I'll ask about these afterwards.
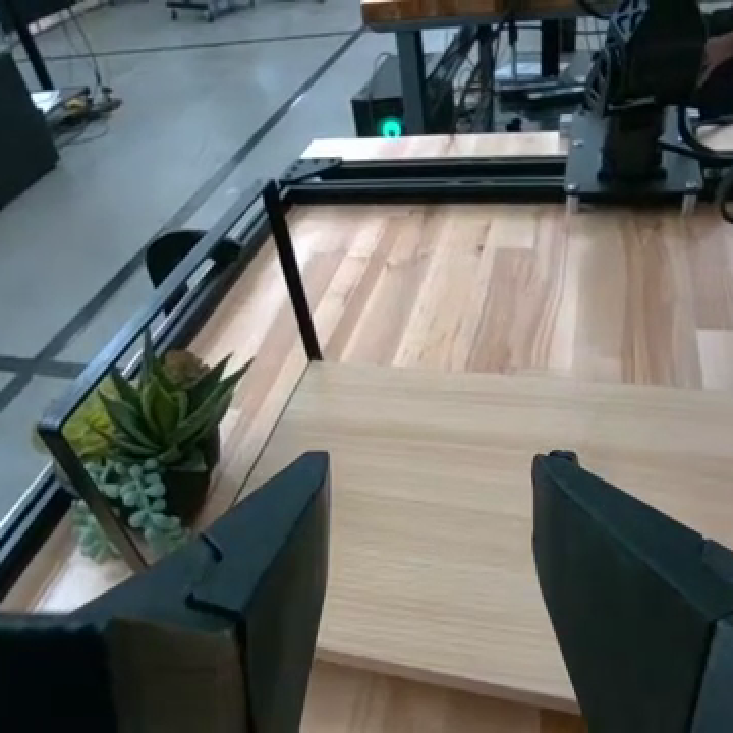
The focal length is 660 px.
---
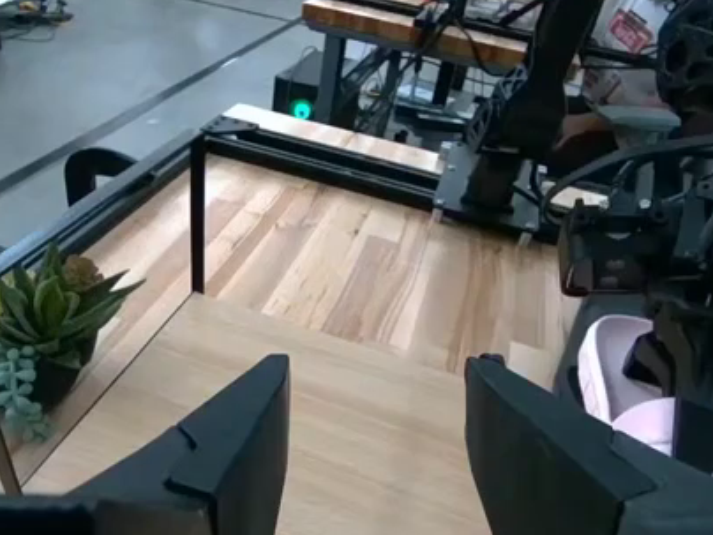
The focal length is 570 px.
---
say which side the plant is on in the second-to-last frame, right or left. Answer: left
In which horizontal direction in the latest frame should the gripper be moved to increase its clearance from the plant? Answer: right
